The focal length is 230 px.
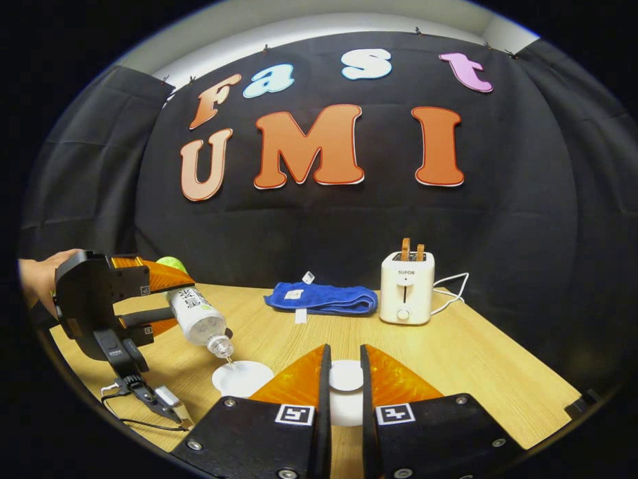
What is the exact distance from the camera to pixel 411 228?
1.910 ft

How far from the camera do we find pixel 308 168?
637mm

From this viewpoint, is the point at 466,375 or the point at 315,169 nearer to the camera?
the point at 466,375

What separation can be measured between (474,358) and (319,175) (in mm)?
638

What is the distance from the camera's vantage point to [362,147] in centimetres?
58.0

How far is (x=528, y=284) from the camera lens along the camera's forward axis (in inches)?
16.62

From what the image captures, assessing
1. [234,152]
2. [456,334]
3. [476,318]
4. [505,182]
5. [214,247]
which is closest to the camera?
[456,334]

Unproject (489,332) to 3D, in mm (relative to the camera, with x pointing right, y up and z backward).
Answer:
(338, -211, -302)

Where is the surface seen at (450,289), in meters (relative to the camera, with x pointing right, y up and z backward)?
(0.404, -0.175, -0.574)

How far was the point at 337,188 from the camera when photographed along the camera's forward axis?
624 millimetres

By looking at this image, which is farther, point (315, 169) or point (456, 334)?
point (315, 169)

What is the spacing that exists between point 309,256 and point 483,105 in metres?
0.829

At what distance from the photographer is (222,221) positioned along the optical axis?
751 millimetres

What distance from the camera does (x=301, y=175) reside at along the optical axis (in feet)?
2.123

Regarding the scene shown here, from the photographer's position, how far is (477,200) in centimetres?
49.5

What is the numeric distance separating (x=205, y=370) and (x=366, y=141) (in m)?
0.731

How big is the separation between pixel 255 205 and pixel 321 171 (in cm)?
25.2

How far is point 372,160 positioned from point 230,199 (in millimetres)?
496

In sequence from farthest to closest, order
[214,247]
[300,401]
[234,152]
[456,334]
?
1. [214,247]
2. [234,152]
3. [456,334]
4. [300,401]

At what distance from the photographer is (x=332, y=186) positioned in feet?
2.059

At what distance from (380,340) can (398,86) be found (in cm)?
82.1

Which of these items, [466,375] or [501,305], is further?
[501,305]

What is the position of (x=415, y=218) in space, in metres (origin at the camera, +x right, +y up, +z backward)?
(0.269, 0.069, -0.573)
